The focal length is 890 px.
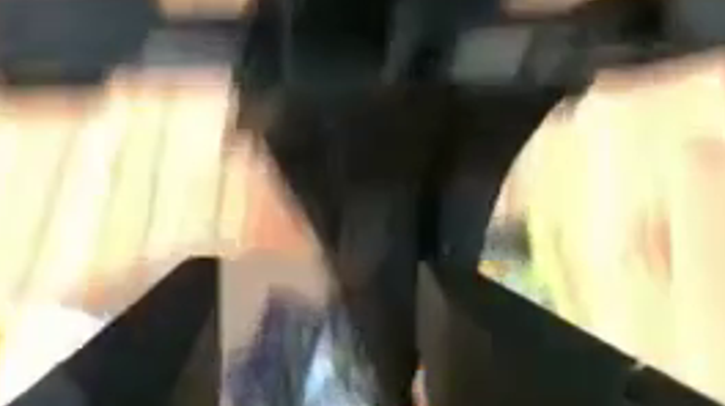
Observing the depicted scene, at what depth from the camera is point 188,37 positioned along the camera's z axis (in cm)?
18.4

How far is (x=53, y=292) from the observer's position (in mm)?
462

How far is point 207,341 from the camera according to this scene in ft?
0.287

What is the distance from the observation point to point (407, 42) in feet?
0.621

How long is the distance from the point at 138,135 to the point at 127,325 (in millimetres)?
449

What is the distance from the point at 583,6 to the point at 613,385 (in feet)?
0.501

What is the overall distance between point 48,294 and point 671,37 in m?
0.356

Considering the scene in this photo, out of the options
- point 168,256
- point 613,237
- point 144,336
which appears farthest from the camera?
point 613,237

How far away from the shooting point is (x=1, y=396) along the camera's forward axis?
417mm

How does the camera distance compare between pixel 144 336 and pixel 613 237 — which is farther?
pixel 613 237

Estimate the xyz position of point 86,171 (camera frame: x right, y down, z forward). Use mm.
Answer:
(-161, -18, 500)

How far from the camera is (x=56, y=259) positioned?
1.549 feet

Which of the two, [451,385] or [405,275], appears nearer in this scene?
[451,385]

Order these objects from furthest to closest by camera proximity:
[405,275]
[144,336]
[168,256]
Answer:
[168,256], [405,275], [144,336]

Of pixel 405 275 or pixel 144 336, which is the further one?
pixel 405 275

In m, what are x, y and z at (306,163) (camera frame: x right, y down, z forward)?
(-0.013, -0.009, 0.200)

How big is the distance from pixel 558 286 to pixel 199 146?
21.6cm

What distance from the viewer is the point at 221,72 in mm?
188

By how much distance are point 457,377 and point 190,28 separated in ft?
0.380

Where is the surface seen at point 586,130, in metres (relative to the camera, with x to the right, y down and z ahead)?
(0.132, -0.045, 0.557)

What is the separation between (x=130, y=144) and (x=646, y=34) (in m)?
0.358

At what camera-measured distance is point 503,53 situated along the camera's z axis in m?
0.198

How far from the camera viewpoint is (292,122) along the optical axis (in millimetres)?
182
